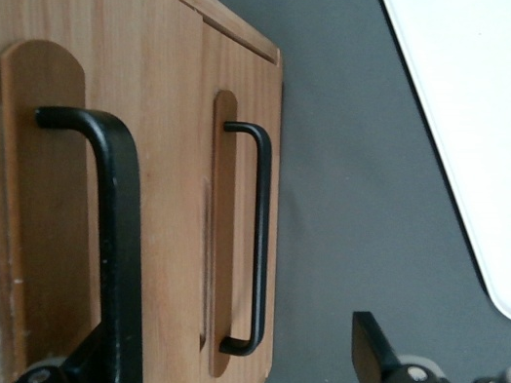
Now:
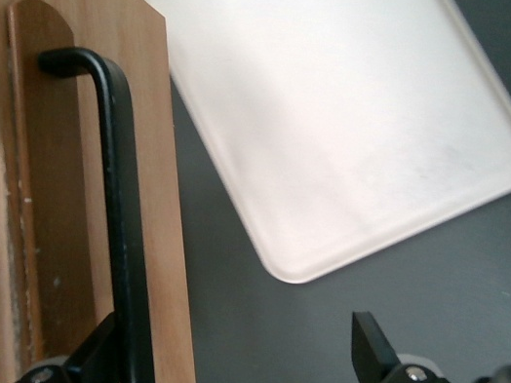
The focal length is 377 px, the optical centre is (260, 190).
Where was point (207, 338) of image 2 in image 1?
hidden
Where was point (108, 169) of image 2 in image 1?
moved
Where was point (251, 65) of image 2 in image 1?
out of view
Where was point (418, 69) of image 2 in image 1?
out of view
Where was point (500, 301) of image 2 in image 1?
out of view
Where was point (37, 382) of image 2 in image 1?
on the gripper
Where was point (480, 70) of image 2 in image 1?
out of view
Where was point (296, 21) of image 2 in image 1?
out of view
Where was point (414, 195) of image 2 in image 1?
out of view
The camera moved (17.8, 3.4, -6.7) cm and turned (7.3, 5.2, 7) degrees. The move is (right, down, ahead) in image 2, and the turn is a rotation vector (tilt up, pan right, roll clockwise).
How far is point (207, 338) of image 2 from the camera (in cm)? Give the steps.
In image 1: hidden, so can't triangulate
Estimated depth: about 42.8 cm
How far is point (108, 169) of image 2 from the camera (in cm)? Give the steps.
In image 1: it moved, so can't triangulate
Estimated depth: about 13.3 cm
